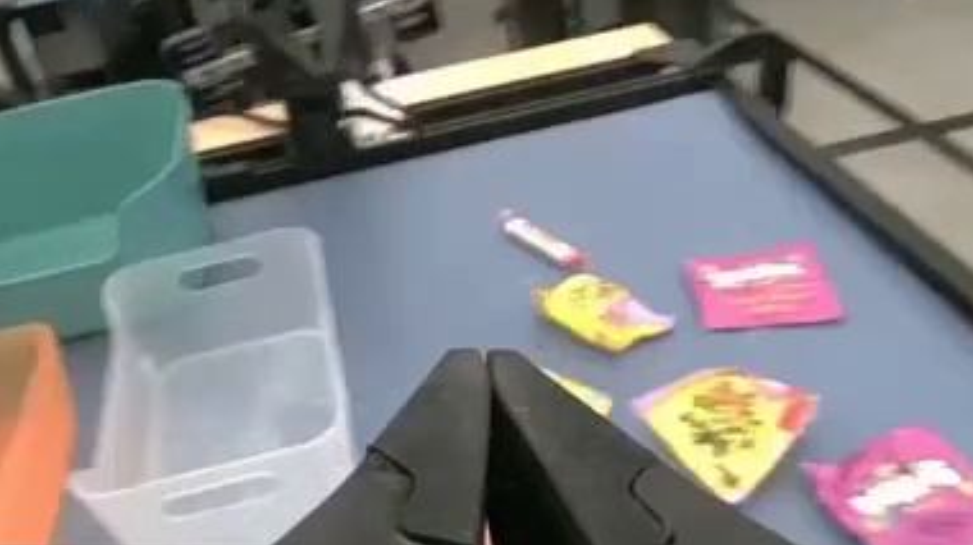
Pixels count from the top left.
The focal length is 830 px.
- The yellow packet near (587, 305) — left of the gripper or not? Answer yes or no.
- no
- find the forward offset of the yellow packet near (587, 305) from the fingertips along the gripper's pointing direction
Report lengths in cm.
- Still 38.7 cm.
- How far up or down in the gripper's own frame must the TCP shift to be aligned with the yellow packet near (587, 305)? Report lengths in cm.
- The up/down move of the end effector in its own frame that lines it up with the yellow packet near (587, 305) is 17.2 cm down.
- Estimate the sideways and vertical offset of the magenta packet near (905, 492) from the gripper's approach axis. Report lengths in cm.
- Go 22.9 cm to the right and 20.1 cm down.
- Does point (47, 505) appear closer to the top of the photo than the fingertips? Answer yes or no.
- No.
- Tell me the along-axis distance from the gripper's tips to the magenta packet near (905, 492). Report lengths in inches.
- Estimated 9.3 in.
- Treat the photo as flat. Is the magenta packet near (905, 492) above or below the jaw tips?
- The magenta packet near (905, 492) appears below the jaw tips in the photo.
